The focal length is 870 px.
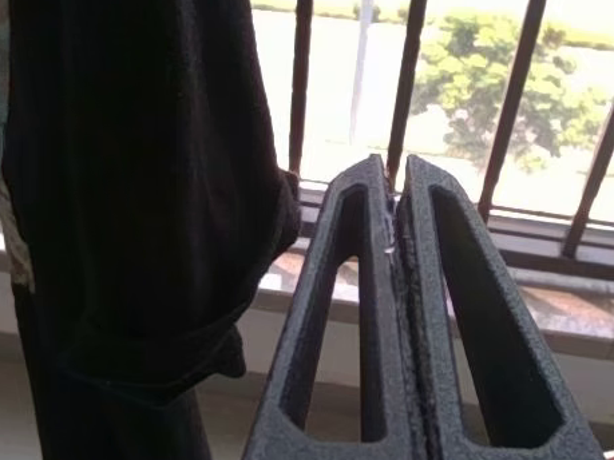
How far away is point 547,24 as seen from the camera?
3.249ft

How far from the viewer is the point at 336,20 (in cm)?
102.5

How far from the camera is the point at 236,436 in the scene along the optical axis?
1334mm

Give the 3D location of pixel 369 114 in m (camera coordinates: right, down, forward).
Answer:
(0.081, -0.150, 1.118)

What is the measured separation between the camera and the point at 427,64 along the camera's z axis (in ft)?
3.46

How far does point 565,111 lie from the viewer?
1.08 metres

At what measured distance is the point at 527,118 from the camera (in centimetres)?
109.1

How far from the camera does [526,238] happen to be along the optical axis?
1.19 metres

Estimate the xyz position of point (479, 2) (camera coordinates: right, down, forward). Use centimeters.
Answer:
(19.6, -26.0, 98.1)

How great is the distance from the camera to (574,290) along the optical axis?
1201mm

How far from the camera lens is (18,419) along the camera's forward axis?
4.346ft

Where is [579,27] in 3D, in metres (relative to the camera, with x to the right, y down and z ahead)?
(0.313, -0.233, 0.987)
